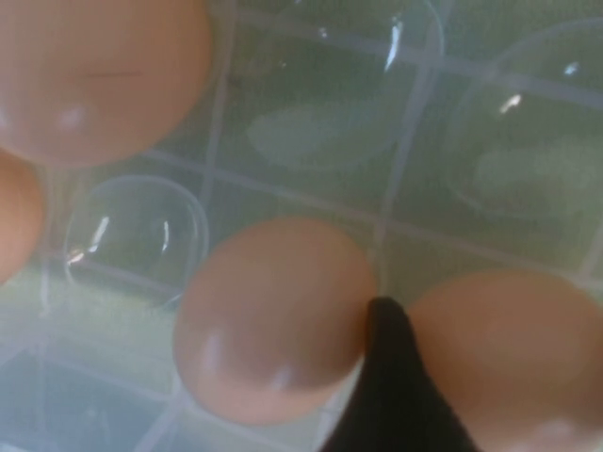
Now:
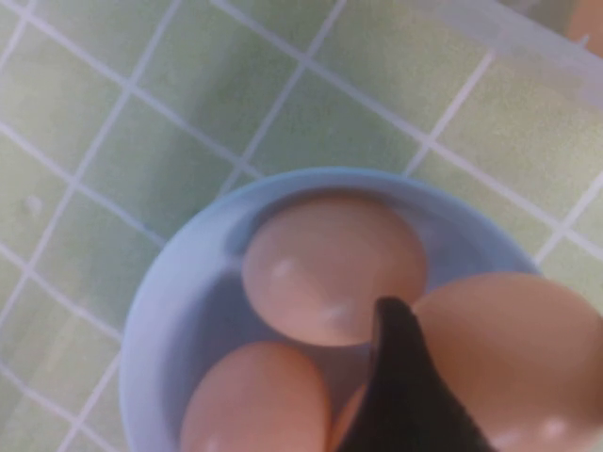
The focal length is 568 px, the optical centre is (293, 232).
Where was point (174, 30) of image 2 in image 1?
out of view
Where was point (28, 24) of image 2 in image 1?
out of view
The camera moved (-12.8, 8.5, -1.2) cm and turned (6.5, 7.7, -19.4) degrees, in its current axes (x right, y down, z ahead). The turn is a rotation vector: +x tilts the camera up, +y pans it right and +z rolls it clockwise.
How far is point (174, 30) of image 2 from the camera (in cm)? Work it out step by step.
Same point in image 1: out of view, so can't triangulate
Depth ≈ 19.7 cm
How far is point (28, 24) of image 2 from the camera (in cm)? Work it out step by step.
Same point in image 1: out of view, so can't triangulate
Depth ≈ 21.0 cm
